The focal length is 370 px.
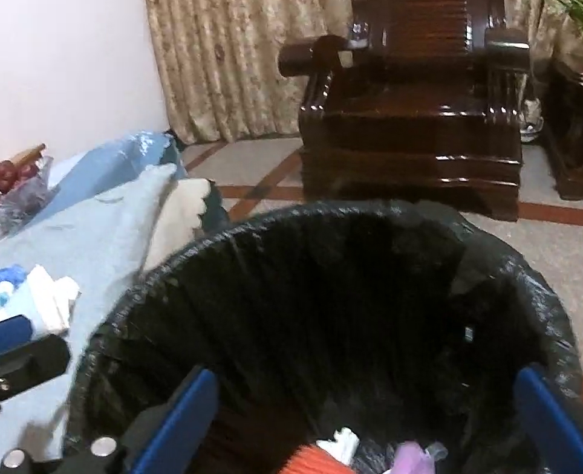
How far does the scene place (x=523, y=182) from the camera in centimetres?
125.1

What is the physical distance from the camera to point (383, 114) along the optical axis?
1.130 meters

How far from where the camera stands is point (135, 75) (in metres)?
2.272

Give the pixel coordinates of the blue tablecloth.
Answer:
(106, 242)

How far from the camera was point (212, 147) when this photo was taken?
2.460 m

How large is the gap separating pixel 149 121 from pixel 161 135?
159.6cm

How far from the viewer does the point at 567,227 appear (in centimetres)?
97.1

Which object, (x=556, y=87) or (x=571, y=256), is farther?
(x=556, y=87)

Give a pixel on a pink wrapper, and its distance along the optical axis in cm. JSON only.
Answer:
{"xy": [415, 472], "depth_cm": 29.9}

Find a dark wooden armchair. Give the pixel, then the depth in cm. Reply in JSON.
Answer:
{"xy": [415, 91], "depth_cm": 135.3}

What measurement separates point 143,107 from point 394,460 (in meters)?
2.645

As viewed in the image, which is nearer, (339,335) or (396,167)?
(339,335)

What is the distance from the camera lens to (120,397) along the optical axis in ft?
0.802

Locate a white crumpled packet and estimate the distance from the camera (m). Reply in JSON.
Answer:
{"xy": [49, 294], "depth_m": 0.356}

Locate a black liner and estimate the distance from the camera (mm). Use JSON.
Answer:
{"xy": [306, 219], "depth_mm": 333}

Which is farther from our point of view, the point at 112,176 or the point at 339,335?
the point at 112,176

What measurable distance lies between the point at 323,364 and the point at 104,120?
233.3cm

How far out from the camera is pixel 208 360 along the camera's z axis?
0.339 metres

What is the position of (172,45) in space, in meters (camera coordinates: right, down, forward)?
(-0.895, -1.339, 2.288)

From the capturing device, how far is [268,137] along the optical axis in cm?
235.2

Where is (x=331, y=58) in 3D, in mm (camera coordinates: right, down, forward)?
(120, -657, 1257)

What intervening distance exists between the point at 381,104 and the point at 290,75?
342 mm
